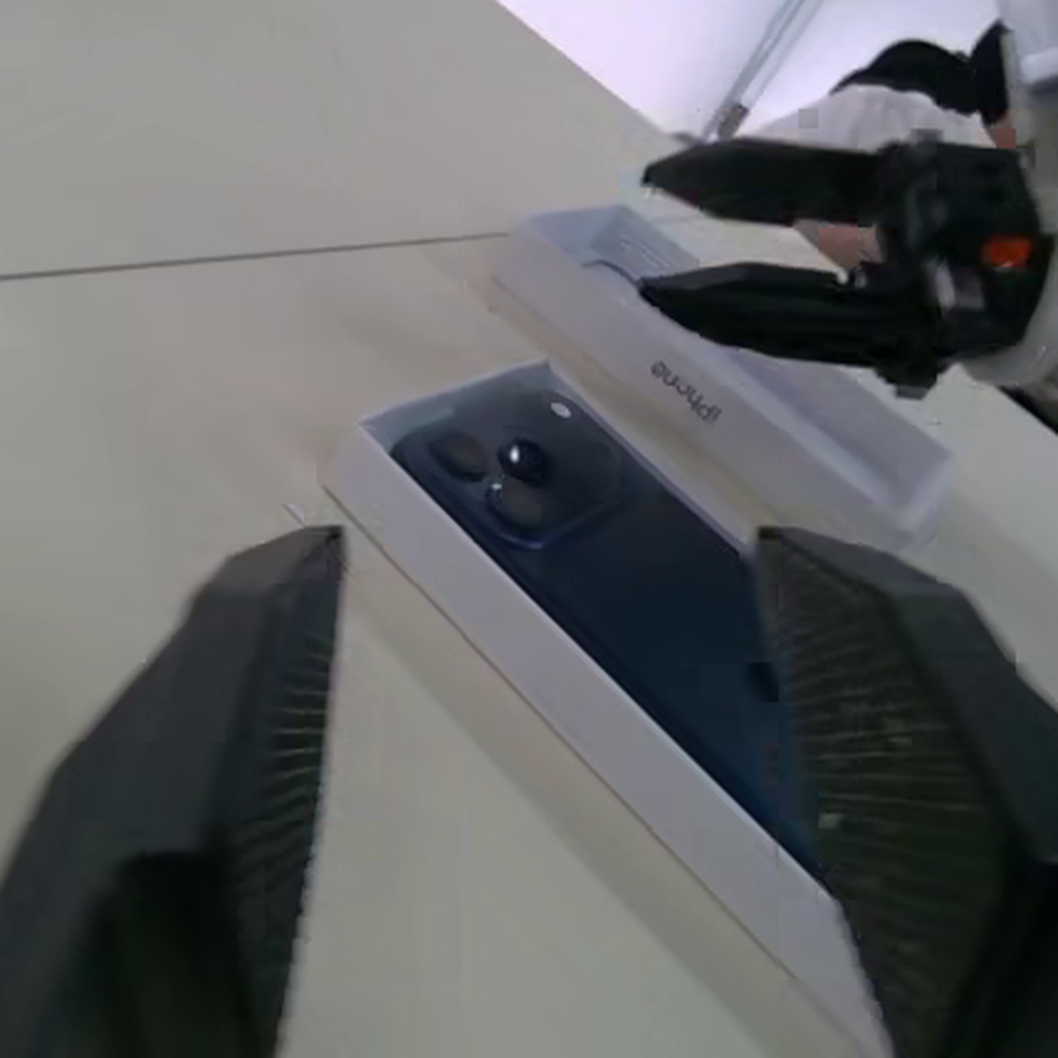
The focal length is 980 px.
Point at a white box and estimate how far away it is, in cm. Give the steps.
Position in the image: (821, 446)
Edge pixels: (538, 218), (928, 529)
Size in pixels = sqrt((928 - 538)**2 + (529 - 218)**2) = 499 px
Physical size ~ 19.3 cm
Distance from the camera = focal length * physical size / size in pixels = 980 * 19.3 / 499 = 37.9 cm
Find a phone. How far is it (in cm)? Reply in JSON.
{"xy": [606, 525], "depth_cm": 25.1}
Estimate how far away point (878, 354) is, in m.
0.290
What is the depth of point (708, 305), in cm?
28.8
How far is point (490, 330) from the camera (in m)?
0.359
